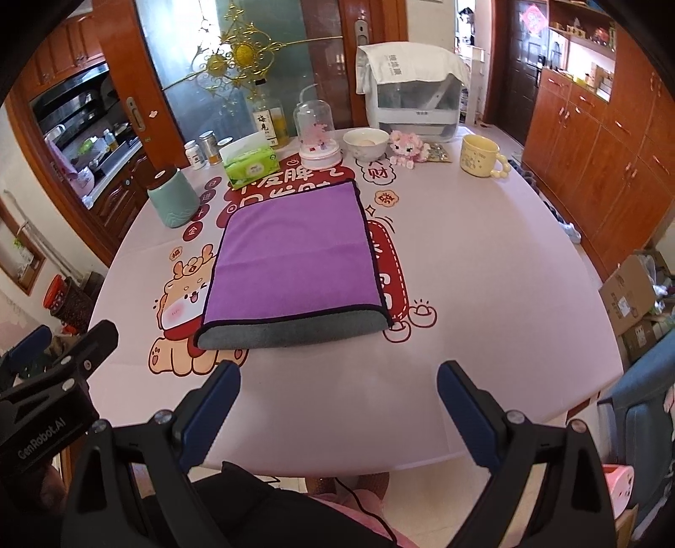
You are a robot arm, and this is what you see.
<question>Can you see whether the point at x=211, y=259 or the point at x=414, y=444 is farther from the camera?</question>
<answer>The point at x=211, y=259, by depth.</answer>
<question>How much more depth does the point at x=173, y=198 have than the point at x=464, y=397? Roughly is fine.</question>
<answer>By about 16 inches.</answer>
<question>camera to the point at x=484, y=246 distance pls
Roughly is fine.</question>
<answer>That's 16 inches.</answer>
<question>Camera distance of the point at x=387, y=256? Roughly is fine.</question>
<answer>It's roughly 17 inches from the lens.</answer>
